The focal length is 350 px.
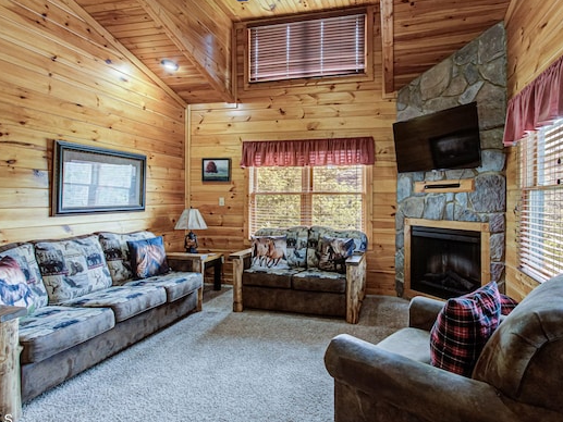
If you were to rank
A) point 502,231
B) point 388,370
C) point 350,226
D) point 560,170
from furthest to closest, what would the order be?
1. point 350,226
2. point 502,231
3. point 560,170
4. point 388,370

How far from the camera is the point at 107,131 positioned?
394 centimetres

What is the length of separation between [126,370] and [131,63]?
11.1 ft

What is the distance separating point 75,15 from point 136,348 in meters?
3.23

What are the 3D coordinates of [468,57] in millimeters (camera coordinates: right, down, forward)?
(1982, -1627, 3552)

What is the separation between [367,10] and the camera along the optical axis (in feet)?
14.7

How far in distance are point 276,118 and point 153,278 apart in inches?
105

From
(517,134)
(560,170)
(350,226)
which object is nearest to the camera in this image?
(560,170)

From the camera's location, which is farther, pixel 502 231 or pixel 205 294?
pixel 205 294

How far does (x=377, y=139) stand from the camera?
176 inches

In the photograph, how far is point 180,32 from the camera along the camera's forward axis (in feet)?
13.2

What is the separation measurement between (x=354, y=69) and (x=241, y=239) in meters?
2.85

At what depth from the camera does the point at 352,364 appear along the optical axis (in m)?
1.43

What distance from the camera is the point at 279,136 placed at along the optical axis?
4904 mm

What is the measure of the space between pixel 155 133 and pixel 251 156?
1.27m

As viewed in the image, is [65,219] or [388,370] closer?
[388,370]

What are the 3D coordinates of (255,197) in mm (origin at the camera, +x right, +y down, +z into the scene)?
(-365, -198, 5085)

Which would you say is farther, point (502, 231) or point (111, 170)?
point (111, 170)

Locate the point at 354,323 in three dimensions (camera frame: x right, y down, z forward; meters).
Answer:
(0.75, 1.15, 3.54)

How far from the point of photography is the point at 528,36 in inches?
104

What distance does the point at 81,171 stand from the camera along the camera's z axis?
3617 mm

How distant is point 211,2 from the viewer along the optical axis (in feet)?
15.0

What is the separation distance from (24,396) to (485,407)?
2.54m
